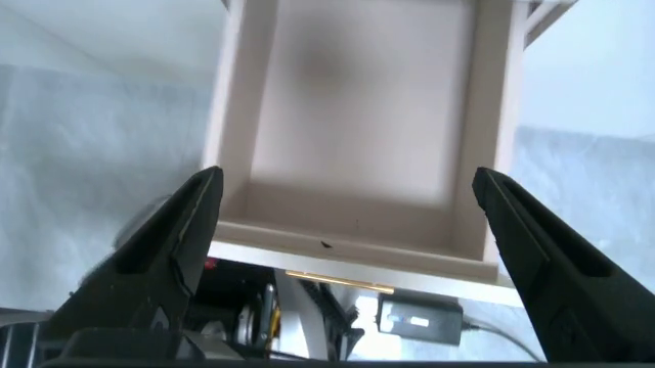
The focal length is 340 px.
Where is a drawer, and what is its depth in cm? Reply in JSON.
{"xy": [364, 106], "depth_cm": 53.5}
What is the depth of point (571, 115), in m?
0.69
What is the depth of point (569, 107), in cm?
64.5
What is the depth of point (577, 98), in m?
0.59
